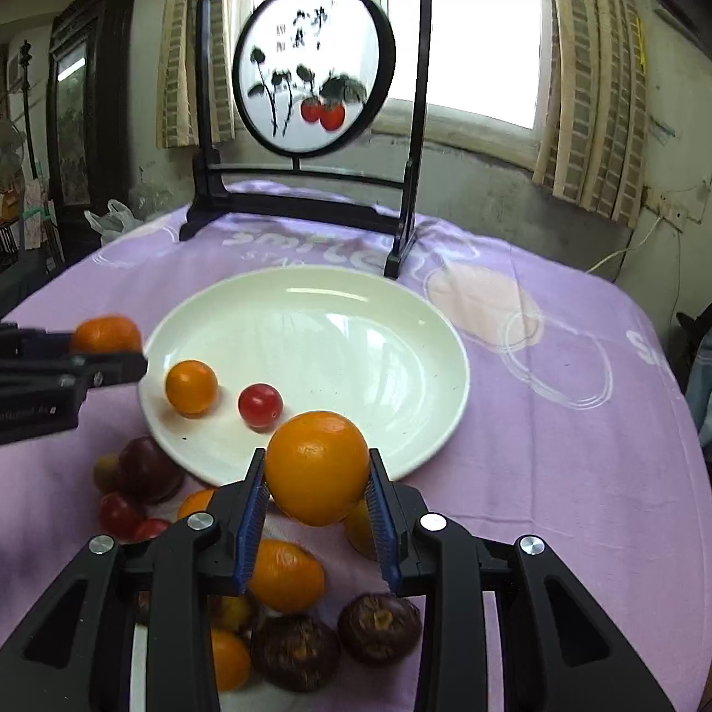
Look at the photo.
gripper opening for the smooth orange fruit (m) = 0.034
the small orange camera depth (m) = 0.215
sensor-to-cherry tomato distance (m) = 0.214
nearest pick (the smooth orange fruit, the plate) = smooth orange fruit
